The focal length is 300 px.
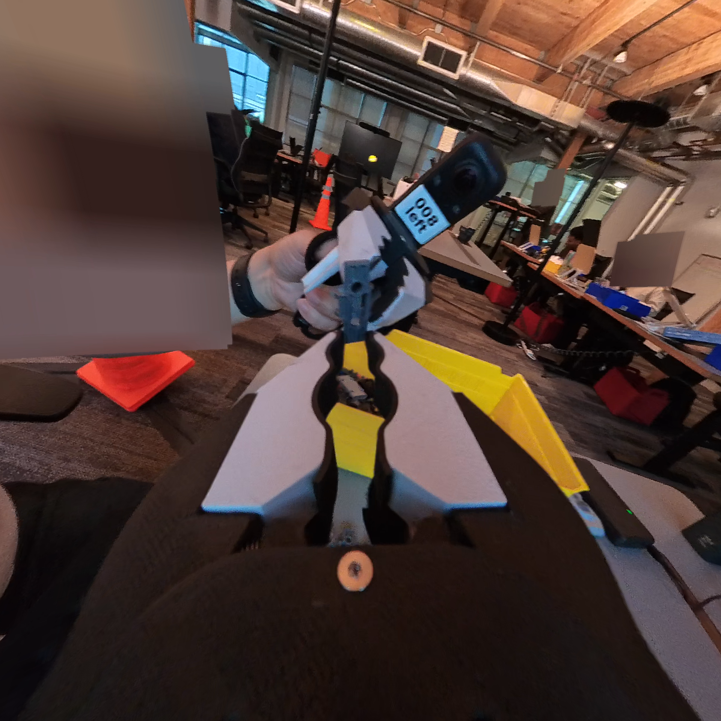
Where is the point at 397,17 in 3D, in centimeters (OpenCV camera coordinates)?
(59.4, -546.1, 481.1)

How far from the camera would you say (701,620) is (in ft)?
1.117

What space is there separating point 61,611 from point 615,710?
0.277m

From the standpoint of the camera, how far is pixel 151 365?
1.131 metres

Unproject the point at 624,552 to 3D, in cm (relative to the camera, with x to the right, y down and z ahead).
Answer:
(33.3, 24.3, 38.2)

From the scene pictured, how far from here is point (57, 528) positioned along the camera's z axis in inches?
12.79

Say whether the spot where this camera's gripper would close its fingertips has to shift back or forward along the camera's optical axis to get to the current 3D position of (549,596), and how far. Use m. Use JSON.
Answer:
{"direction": "back", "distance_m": 0.106}

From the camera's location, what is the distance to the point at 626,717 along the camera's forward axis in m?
0.037

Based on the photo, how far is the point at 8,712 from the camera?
14.9 centimetres

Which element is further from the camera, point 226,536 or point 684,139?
point 684,139

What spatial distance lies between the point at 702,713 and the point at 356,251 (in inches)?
18.88

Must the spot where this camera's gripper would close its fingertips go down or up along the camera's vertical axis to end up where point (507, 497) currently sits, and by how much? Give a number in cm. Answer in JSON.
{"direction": "down", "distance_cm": 4.3}

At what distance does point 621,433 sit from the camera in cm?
221.5

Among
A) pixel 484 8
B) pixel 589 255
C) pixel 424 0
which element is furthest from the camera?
pixel 424 0

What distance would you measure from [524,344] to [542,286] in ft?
2.482

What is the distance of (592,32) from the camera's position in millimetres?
3585

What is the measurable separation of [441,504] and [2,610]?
0.417 m

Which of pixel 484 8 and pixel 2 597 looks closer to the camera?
pixel 2 597

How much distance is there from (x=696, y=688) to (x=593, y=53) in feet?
22.413

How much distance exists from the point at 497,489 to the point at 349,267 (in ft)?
0.328

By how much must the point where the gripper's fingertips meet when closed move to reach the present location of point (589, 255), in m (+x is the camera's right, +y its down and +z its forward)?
(2.105, -0.951, 2.627)

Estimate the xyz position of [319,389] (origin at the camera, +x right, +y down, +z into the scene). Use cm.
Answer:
(-1.3, 0.9, 9.8)

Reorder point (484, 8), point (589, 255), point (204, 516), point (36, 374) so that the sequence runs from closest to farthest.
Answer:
1. point (204, 516)
2. point (36, 374)
3. point (589, 255)
4. point (484, 8)

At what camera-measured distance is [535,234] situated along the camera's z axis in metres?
3.936

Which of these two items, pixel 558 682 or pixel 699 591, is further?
pixel 699 591

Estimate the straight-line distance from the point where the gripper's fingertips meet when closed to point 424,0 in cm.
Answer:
723.6

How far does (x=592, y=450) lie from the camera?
6.332 feet
